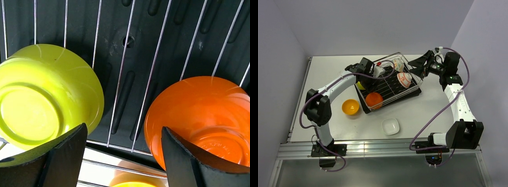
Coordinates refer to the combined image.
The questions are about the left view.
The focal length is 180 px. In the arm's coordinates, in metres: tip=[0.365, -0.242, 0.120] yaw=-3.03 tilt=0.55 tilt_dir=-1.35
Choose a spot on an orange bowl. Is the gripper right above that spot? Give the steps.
Orange bowl: at (203, 116)
Where the gripper would land: (130, 102)
Gap right in the picture ≈ 0.064 m
Gap up in the picture ≈ 0.014 m (measured in the arm's xy plane; from this camera angle, the point appears below the landing spot)
Picture right, in the arm's axes = (cos(yaw), sin(yaw)) = (cos(-3.03), sin(-3.03)) = (-0.994, -0.111)
Picture up, in the arm's axes = (-sin(yaw), cos(yaw)) = (0.111, -0.994)
Move = gap right × picture right + gap up × picture up = 0.064 × (-0.994, -0.111) + 0.014 × (0.111, -0.994) = (-0.062, -0.021) m
Goal = tip + move = (0.365, -0.242) + (-0.062, -0.021) = (0.303, -0.263) m
Length of the move = √((-0.062)² + (-0.021)²) = 0.065 m
Lined up (within 0.02 m)? 0.065 ≥ 0.02, so no
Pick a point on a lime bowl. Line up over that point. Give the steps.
Lime bowl: at (37, 94)
Where the gripper would land: (130, 102)
Gap right in the picture ≈ -0.068 m
Gap up in the picture ≈ 0.031 m
Picture right, in the arm's axes = (cos(yaw), sin(yaw)) = (cos(-3.03), sin(-3.03)) = (-0.994, -0.111)
Picture up, in the arm's axes = (-sin(yaw), cos(yaw)) = (0.111, -0.994)
Move = gap right × picture right + gap up × picture up = -0.068 × (-0.994, -0.111) + 0.031 × (0.111, -0.994) = (0.071, -0.023) m
Goal = tip + move = (0.365, -0.242) + (0.071, -0.023) = (0.436, -0.265) m
Length of the move = √(0.071² + (-0.023)²) = 0.075 m
Lined up already (within 0.02 m)? 0.075 ≥ 0.02, so no
